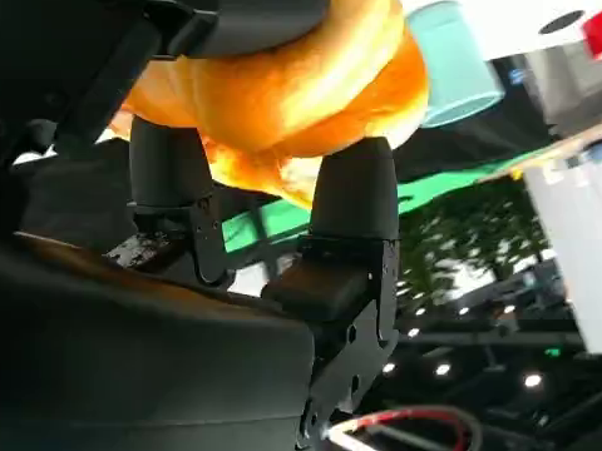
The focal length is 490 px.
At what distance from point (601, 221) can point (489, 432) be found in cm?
297.6

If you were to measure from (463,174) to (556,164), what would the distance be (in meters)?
1.55

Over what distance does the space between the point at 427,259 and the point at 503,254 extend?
2.123 feet

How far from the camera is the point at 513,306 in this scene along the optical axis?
16.334 feet

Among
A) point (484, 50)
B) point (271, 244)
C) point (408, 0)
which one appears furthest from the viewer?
point (271, 244)

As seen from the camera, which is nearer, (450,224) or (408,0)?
(408,0)

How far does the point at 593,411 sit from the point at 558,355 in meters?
0.75

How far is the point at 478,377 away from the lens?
5.15 metres

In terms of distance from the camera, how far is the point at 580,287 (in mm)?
2456

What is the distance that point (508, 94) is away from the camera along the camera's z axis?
3.303 feet

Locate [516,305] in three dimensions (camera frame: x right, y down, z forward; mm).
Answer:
(2204, 817, 4965)

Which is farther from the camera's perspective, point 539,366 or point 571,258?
point 539,366

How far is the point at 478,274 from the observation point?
4139 mm

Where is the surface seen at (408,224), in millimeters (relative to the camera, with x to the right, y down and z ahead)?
(960, -8, 4368)

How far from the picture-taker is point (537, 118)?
101.9cm

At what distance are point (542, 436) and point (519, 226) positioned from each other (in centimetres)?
176.6

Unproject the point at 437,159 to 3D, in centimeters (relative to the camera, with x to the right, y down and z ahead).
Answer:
(26.3, -12.8, 93.6)

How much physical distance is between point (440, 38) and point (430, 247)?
401.9 cm

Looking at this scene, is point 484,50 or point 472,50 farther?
point 484,50

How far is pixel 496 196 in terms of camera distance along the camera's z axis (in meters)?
3.96

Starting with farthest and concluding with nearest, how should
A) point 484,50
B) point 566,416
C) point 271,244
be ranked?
point 566,416 → point 271,244 → point 484,50

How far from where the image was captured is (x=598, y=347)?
2.49 metres

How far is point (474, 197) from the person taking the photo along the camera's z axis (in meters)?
4.04
